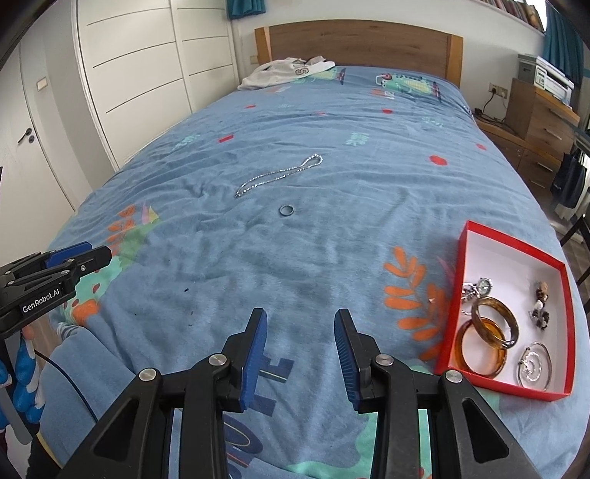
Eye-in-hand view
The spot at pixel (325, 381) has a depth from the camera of 189 mm.
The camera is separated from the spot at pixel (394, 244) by 285 mm.
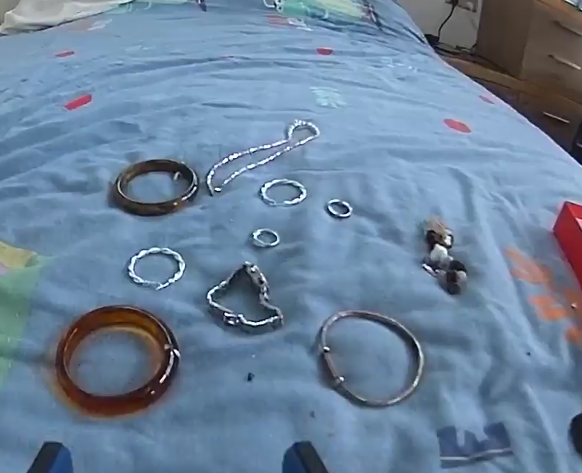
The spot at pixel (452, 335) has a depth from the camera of 287 mm.
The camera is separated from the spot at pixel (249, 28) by 1040 mm.
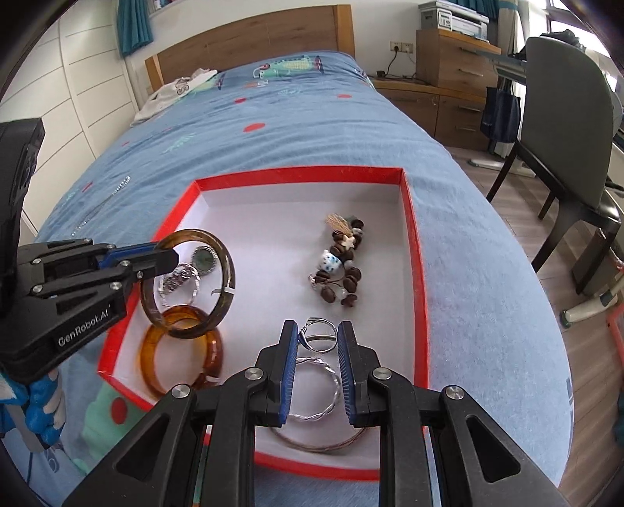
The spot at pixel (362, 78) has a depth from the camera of 899 mm.
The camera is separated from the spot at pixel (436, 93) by 1053 mm.
